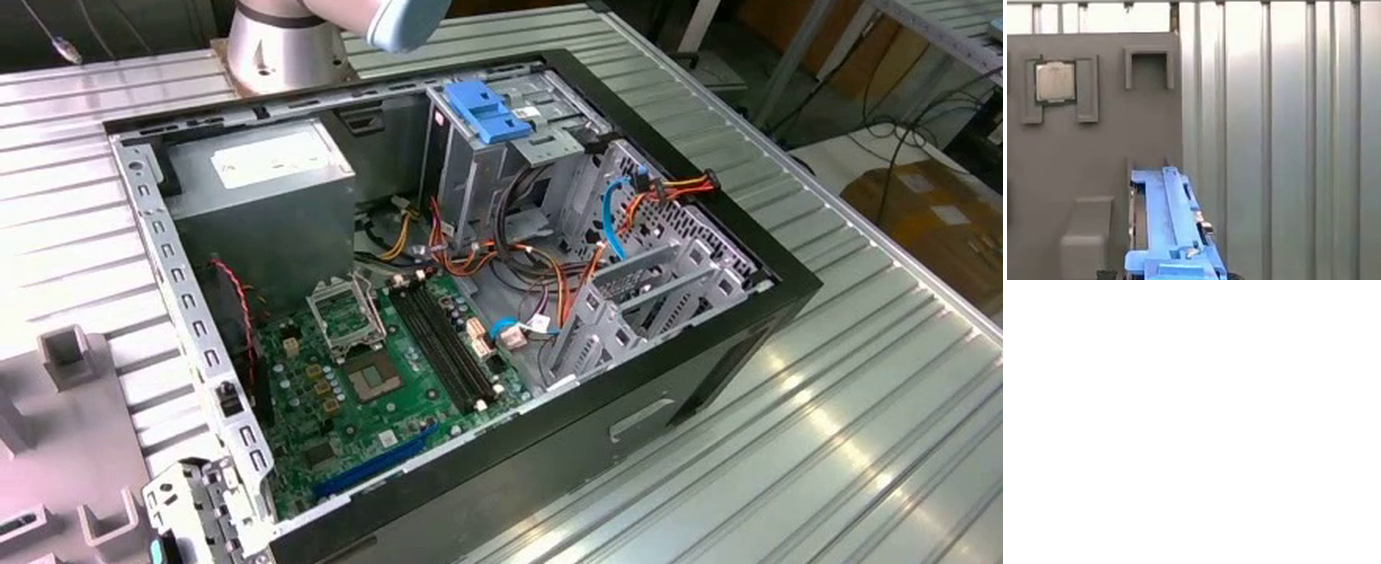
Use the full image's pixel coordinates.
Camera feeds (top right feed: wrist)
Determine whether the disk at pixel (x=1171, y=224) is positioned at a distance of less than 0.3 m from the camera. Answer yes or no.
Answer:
yes
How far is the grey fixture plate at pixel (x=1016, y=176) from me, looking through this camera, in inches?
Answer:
18.5 in from the camera.
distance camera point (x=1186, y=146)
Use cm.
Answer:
Roughly 49.4 cm.
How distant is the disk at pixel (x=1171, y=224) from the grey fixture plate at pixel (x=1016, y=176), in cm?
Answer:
Somewhere around 32.2 cm.
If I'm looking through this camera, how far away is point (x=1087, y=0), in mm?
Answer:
About 467 mm from the camera.
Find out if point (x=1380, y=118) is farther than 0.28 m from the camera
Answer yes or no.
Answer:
yes
